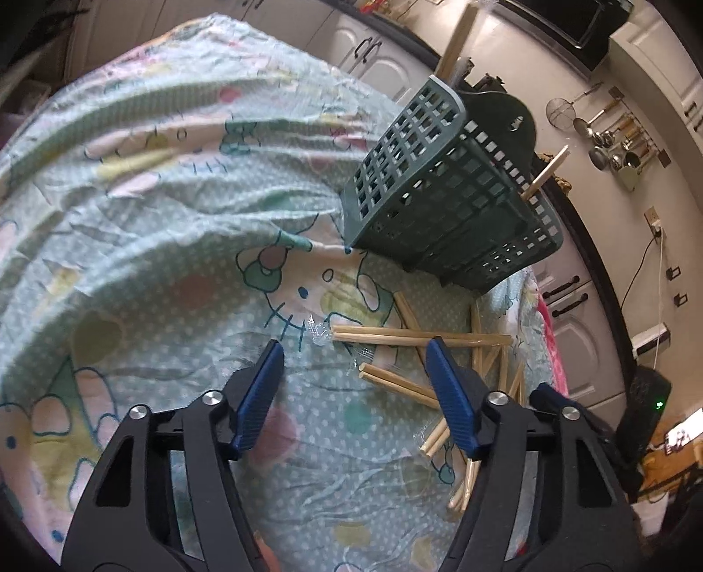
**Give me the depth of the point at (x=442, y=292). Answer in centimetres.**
23.3 cm

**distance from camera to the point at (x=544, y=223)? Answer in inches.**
8.5 in

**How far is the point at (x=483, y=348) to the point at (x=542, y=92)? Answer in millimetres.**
1369 mm

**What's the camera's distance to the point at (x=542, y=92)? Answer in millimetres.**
806 mm

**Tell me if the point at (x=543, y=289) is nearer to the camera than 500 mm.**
nope

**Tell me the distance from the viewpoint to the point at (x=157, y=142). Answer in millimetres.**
128 mm

